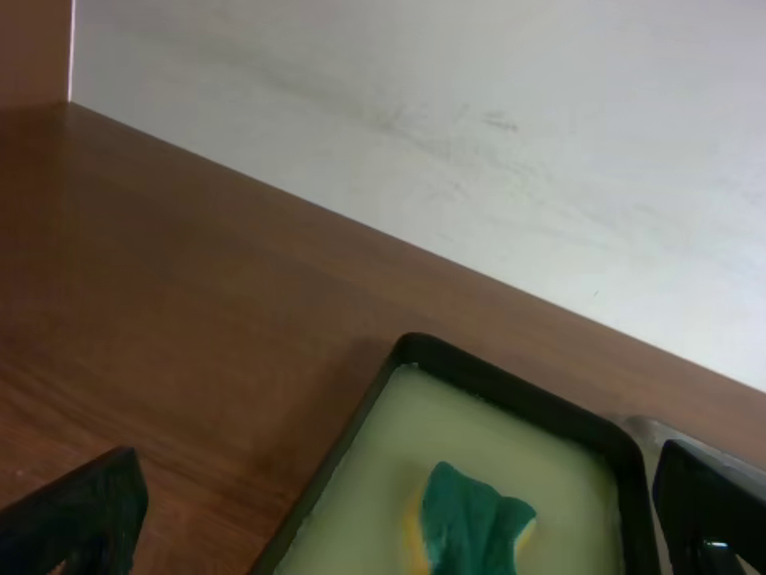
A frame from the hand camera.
Q: Looking at the image, how far left or right of the fingertips is the sponge? Use inches. Answer in a sentence.
A: I'd say 1.4 in to the right.
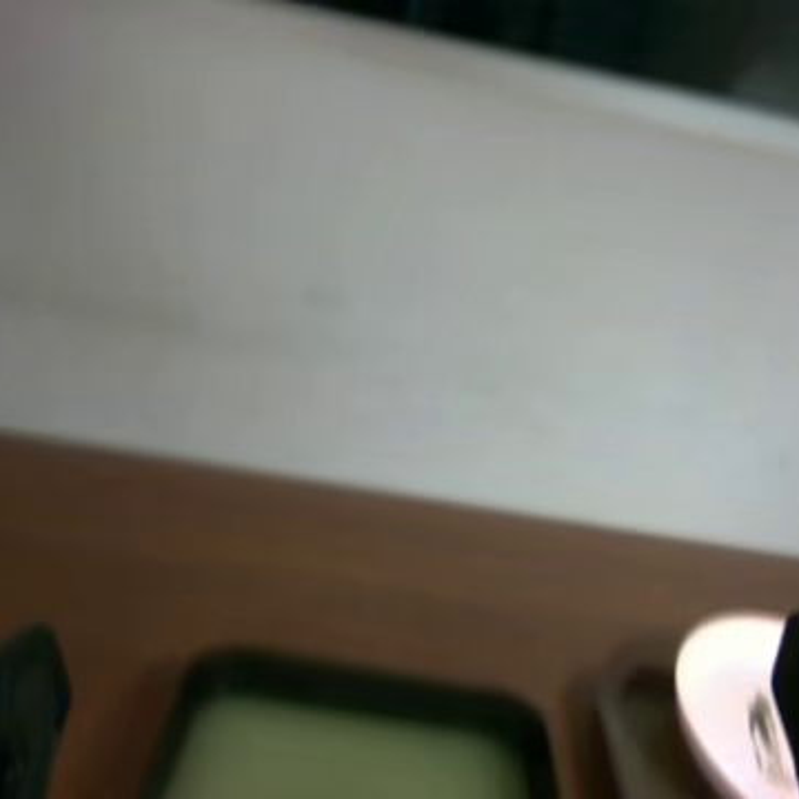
Q: Looking at the image, how far left or right of the fingertips is the small tray seen at column 298, row 729? Use inches. Answer in a sentence.
A: I'd say 2.7 in to the left.
